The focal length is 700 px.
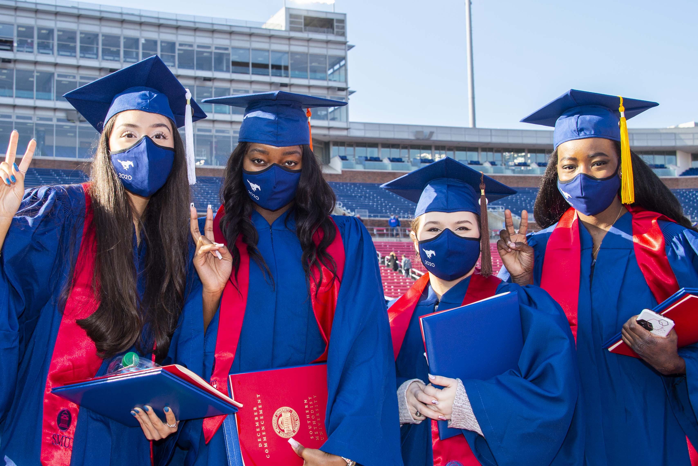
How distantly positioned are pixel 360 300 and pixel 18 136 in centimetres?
119

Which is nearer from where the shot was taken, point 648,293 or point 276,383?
point 276,383

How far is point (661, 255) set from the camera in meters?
2.70

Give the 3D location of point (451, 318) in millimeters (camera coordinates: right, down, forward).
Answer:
(336, 278, 2299)

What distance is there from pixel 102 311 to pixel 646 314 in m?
1.81

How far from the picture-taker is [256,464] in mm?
2134

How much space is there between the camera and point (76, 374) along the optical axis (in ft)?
6.99

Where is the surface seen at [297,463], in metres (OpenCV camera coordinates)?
(-0.16, 0.72, 2.18)

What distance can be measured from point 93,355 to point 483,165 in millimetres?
38346

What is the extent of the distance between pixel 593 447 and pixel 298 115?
1627 millimetres

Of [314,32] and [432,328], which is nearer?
[432,328]

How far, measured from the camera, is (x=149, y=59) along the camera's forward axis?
243 cm

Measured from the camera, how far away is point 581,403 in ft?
8.21

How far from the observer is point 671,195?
10.0 ft

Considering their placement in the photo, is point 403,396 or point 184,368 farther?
point 403,396

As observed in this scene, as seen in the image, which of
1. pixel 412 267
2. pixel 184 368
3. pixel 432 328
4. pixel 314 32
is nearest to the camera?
pixel 184 368

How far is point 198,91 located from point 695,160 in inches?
1125

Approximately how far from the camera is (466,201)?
2.88 m

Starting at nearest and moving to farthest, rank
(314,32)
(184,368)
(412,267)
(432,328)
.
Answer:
(184,368), (432,328), (412,267), (314,32)

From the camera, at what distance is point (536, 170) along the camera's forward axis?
3956cm

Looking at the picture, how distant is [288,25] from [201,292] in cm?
3637

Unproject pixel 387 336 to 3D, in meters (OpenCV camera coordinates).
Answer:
(0.13, 0.36, 2.44)

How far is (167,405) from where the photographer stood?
79.6 inches
